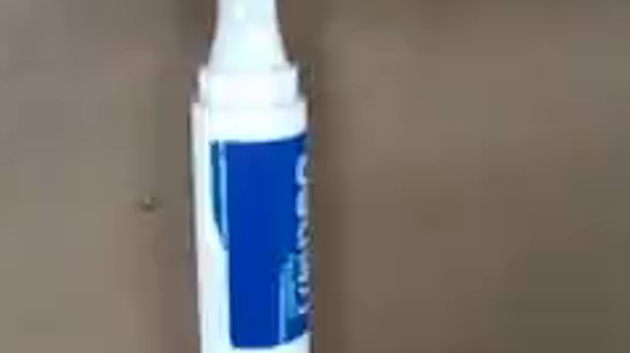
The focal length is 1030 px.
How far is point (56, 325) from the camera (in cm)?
14.7
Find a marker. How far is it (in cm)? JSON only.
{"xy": [246, 111], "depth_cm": 12.1}
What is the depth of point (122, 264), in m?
0.145
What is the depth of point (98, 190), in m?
0.142
